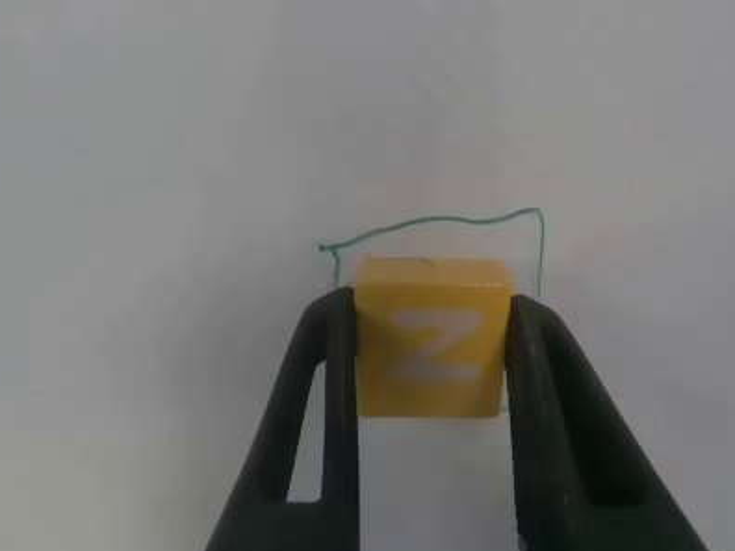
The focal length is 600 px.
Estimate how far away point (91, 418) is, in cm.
15.7
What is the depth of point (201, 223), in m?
0.136
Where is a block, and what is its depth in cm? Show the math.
Location: (433, 303)
Endpoints: (431, 417), (433, 259)
Apparent size = sqrt((433 - 431)^2 + (417 - 259)^2) = 158 px
Actual size ≈ 3.3 cm
Depth = focal length * actual size / apparent size = 600 * 3.3 / 158 = 12.5 cm
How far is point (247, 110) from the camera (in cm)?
12.5
